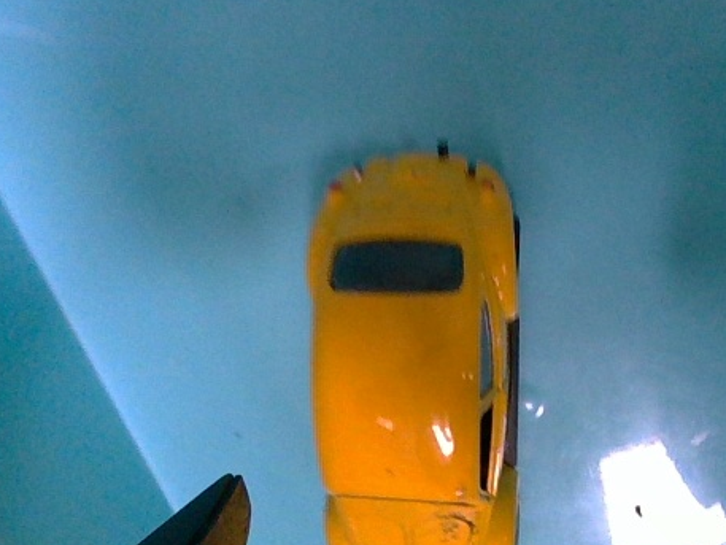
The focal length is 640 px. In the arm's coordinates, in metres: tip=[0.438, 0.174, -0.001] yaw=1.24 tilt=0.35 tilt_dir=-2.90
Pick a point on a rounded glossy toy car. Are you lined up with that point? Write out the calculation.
Rounded glossy toy car: at (413, 242)
Spot straight below the gripper: (505, 425)
Offset right in the picture ≈ -0.019 m
Offset up in the picture ≈ 0.035 m
Picture right, in the arm's axes = (cos(yaw), sin(yaw)) = (cos(1.24), sin(1.24)) = (0.325, 0.946)
Picture up, in the arm's axes = (-sin(yaw), cos(yaw)) = (-0.946, 0.325)
Move = offset right × picture right + offset up × picture up = -0.019 × (0.325, 0.946) + 0.035 × (-0.946, 0.325) = (-0.039, -0.007) m
New position = tip + move = (0.438, 0.174) + (-0.039, -0.007) = (0.399, 0.167) m
Length of the move = √((-0.039)² + (-0.007)²) = 0.040 m
Lined up (within 0.02 m)? 0.040 ≥ 0.02, so no
